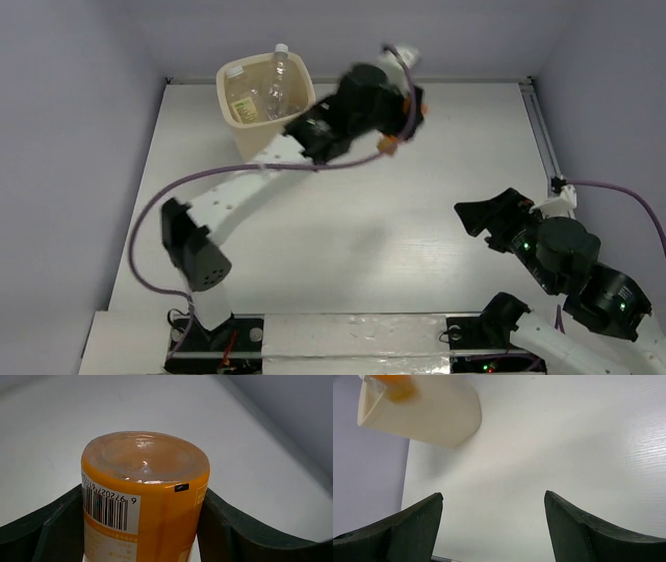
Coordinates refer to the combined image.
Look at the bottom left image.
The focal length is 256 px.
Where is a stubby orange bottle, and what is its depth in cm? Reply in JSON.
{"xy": [145, 490], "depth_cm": 9.5}
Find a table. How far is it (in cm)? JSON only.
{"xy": [39, 430], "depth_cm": 50.2}
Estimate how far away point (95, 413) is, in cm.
53.8
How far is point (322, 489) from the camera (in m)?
0.577
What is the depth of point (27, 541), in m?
0.073
